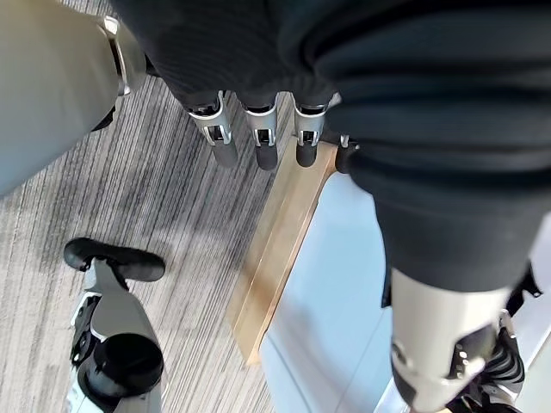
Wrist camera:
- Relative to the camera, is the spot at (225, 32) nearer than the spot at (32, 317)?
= Yes.
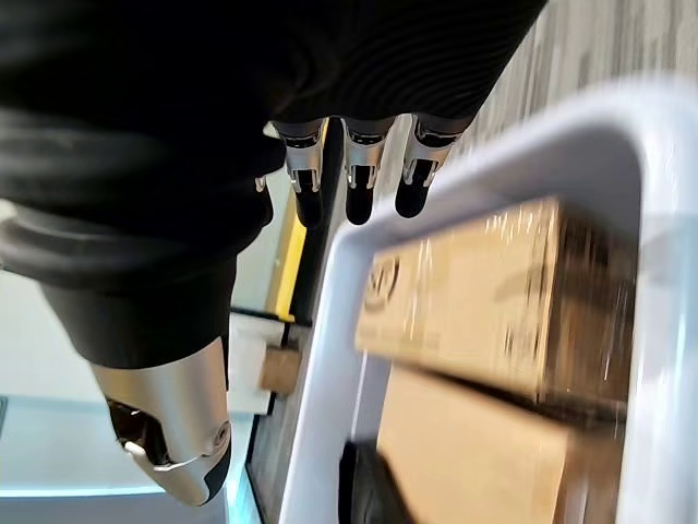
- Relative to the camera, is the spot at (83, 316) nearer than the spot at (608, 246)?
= Yes.
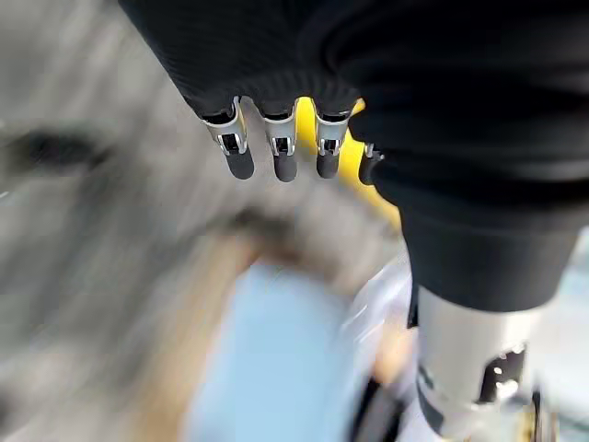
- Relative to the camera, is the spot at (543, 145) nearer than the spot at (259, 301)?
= Yes.
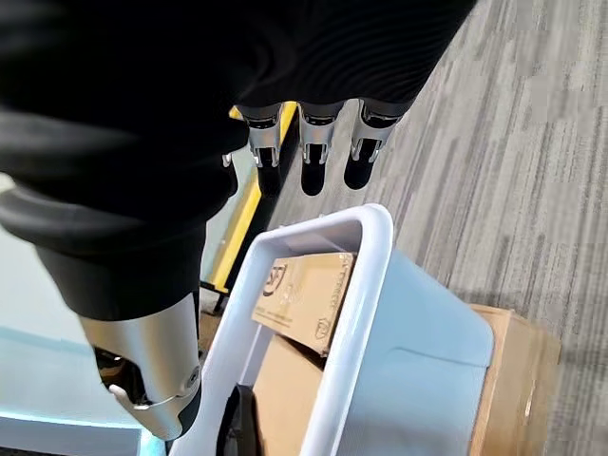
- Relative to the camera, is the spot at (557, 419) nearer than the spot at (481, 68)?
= Yes.
